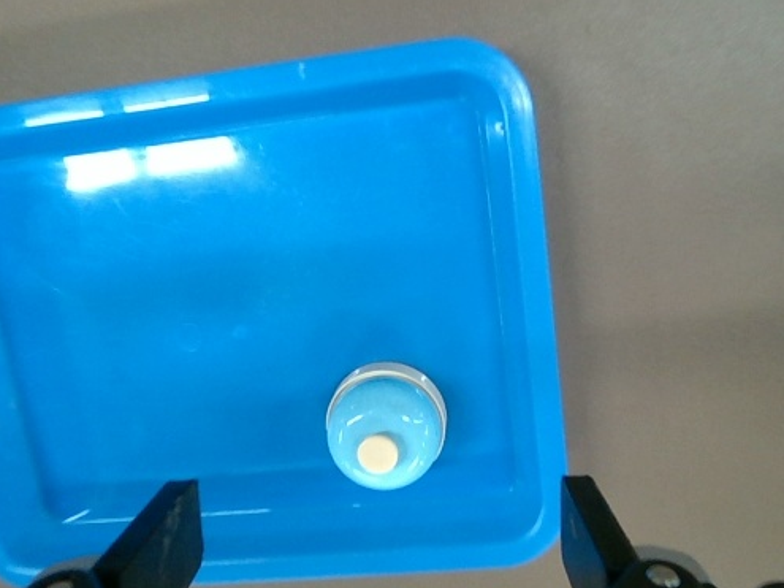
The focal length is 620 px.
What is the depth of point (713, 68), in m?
0.292
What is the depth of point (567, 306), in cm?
31.8
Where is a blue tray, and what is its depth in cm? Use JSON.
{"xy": [157, 270], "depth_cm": 33.0}
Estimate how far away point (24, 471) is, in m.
0.347
